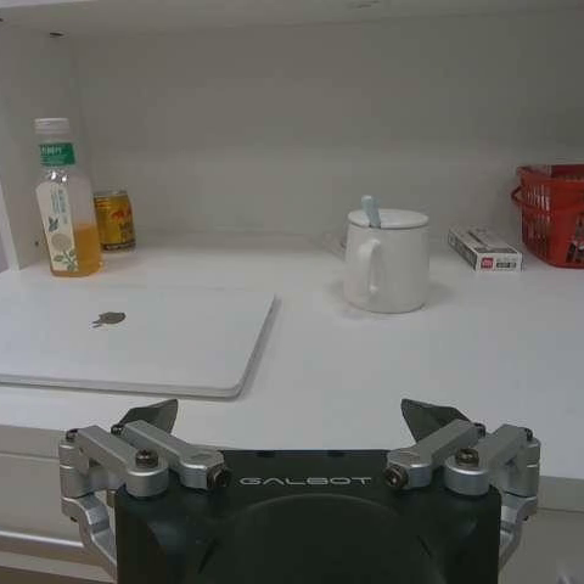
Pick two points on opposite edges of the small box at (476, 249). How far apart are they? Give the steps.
Actual size ≈ 8.1 cm
Endpoints: (454, 249), (514, 249)
Apparent size = 514 − 454 = 60 px
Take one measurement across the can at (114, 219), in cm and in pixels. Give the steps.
Actual size ≈ 9.0 cm
Endpoints: (111, 190), (118, 249)
Apparent size = √((118 − 111)² + (249 − 190)²) = 59 px
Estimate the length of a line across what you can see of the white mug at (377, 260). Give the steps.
Actual size ≈ 8.5 cm
Endpoints: (346, 260), (428, 260)
Apparent size = 428 − 346 = 82 px
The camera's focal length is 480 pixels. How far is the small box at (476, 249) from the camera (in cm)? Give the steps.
Depth = focal length × actual size ÷ apparent size = 480 × 8.1 ÷ 60 = 64.8 cm
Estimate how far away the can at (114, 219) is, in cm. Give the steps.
Depth = focal length × actual size ÷ apparent size = 480 × 9.0 ÷ 59 = 73.2 cm
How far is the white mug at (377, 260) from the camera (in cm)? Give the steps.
Depth = focal length × actual size ÷ apparent size = 480 × 8.5 ÷ 82 = 49.8 cm
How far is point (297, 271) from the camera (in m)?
0.640
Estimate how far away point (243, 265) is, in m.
0.670
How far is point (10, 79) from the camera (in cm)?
64.6
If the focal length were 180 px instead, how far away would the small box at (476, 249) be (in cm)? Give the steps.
Depth = focal length × actual size ÷ apparent size = 180 × 8.1 ÷ 60 = 24.3 cm
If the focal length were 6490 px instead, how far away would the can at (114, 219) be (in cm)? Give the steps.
Depth = focal length × actual size ÷ apparent size = 6490 × 9.0 ÷ 59 = 990.0 cm
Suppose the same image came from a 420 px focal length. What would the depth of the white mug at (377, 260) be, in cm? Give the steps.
Depth = focal length × actual size ÷ apparent size = 420 × 8.5 ÷ 82 = 43.5 cm
